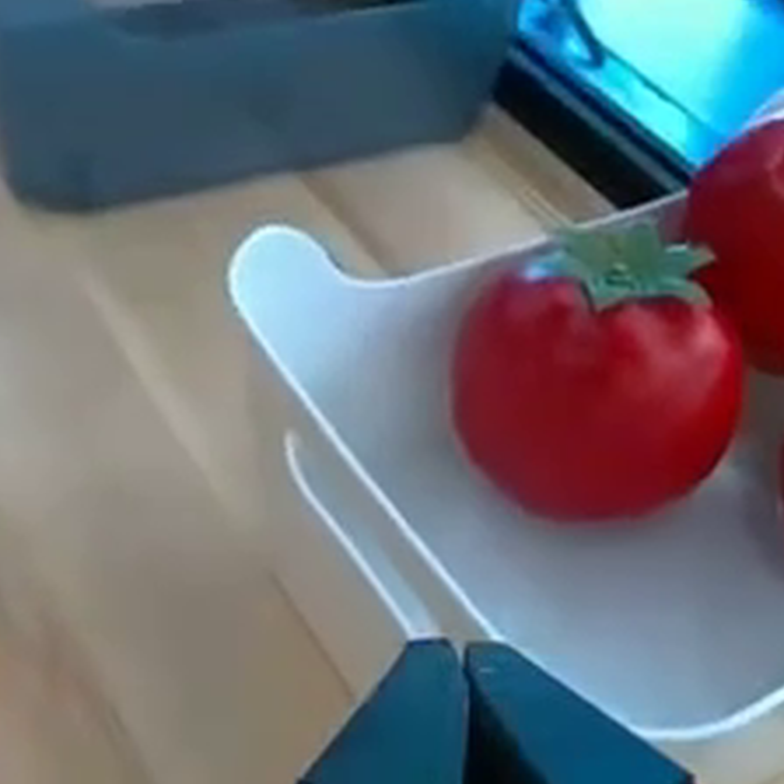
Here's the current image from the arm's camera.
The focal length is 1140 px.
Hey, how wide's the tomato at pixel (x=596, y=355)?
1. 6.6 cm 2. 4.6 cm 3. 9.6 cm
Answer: 1
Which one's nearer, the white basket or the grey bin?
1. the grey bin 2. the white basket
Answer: 2
